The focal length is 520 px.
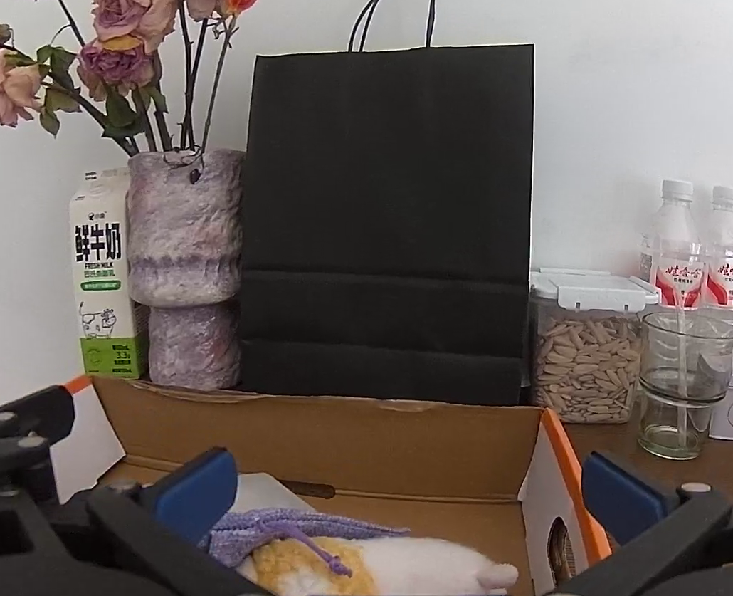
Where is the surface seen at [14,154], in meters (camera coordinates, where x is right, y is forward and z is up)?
(-0.531, 0.646, 0.220)

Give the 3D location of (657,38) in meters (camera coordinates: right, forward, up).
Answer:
(0.300, 0.451, 0.283)

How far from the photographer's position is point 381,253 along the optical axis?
447mm

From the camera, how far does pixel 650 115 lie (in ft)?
1.542

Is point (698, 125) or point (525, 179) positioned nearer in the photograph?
point (525, 179)

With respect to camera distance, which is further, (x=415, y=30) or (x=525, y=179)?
(x=415, y=30)

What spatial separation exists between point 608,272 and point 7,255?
2.707 ft

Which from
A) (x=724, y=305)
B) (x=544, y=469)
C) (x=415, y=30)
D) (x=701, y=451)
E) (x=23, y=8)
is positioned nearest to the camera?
(x=544, y=469)

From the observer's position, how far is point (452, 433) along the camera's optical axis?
1.035ft

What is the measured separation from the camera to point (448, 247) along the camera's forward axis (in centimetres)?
43.0

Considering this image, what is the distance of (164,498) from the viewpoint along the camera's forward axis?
0.094 m

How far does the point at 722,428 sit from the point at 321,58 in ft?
1.608

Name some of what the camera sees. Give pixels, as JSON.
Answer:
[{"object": "string", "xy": [282, 530]}, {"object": "empty glass", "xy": [687, 383]}]

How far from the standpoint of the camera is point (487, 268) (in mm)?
422

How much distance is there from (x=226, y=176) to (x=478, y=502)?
1.195 ft

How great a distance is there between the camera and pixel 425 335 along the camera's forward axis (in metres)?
0.448

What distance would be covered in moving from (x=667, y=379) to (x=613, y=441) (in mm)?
71

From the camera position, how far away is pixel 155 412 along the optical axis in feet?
1.156
